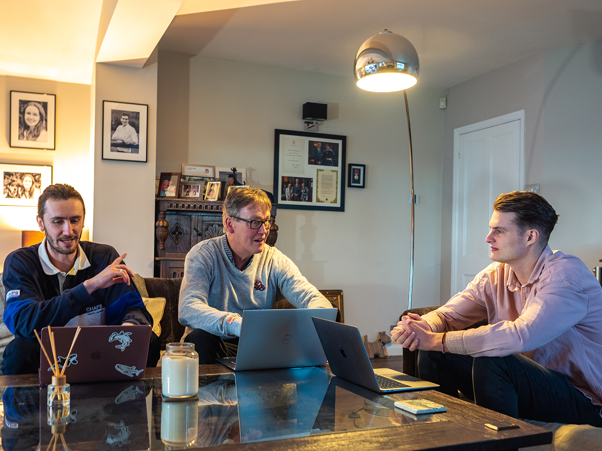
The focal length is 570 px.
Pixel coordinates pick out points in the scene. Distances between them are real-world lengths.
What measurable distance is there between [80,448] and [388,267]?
4727mm

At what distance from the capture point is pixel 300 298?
2.50 metres

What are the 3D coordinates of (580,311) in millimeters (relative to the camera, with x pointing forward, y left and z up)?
(1797, -886, -275)

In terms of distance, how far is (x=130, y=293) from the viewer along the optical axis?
2.23 metres

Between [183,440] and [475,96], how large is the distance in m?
4.98

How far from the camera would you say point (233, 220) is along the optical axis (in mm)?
2415

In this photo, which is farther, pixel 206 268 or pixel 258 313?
pixel 206 268

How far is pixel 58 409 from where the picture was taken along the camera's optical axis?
1.28m

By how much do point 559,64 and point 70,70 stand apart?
407cm

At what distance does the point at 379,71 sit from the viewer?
2680mm

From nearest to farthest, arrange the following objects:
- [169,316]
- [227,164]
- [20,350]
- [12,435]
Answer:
1. [12,435]
2. [20,350]
3. [169,316]
4. [227,164]

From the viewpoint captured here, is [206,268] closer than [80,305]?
No

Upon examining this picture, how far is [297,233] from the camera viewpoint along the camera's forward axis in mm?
5277

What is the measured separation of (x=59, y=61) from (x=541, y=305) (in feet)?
14.3

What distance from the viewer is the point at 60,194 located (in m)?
2.14

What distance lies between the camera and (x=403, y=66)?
269 cm

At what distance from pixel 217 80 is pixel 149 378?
12.5 feet

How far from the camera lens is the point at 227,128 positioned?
5.04 m

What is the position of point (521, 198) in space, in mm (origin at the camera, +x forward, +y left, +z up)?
(2007, -780, 95)

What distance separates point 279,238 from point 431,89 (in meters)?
2.22

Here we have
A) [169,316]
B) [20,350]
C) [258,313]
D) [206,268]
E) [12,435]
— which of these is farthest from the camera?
[169,316]

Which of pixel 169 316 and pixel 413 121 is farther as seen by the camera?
pixel 413 121

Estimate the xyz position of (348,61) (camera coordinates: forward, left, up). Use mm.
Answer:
(5021, -423, 1446)
